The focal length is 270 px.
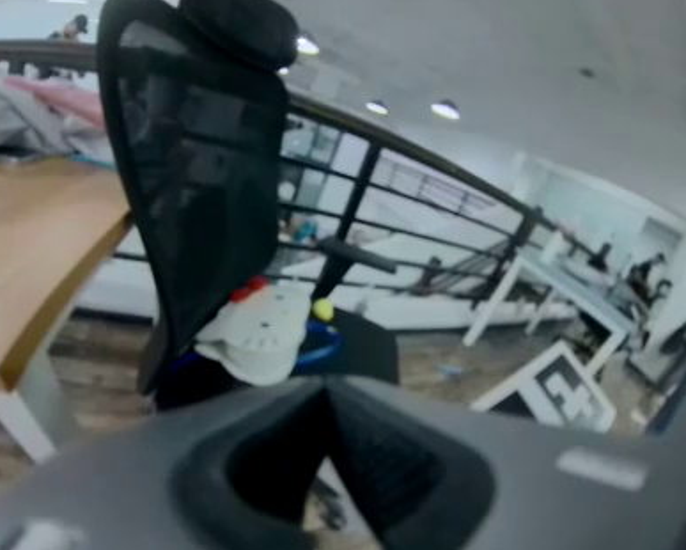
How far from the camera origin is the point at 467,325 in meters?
1.954

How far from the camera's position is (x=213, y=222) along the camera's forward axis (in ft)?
1.341

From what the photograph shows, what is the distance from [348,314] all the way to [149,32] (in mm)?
749

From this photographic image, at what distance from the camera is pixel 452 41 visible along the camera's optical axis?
3.017 metres

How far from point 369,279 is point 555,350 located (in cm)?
138.0

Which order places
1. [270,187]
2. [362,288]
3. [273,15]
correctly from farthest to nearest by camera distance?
[362,288]
[270,187]
[273,15]

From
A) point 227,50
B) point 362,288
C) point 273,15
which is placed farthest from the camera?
point 362,288

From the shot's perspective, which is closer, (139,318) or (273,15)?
(273,15)

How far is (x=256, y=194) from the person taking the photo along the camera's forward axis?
54.2 centimetres

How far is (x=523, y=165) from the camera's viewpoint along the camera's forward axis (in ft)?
15.303

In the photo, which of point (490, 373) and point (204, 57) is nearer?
point (204, 57)

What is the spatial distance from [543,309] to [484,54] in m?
3.685

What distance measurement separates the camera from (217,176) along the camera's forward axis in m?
0.392

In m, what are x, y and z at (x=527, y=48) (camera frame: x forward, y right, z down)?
(2.532, 2.606, -2.998)

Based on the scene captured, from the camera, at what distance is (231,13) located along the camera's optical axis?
11.20 inches

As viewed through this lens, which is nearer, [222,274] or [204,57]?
[204,57]

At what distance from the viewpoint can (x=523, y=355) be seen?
6.521 feet

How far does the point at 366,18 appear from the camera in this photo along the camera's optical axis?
120.89 inches

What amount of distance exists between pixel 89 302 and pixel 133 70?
1.085 m

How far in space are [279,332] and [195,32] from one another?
50.5cm

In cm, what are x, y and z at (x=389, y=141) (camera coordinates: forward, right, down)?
(99.5, 19.3, -53.8)

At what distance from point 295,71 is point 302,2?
208.8cm

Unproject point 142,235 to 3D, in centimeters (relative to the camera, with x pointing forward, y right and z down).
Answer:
(25.9, -23.1, -4.3)
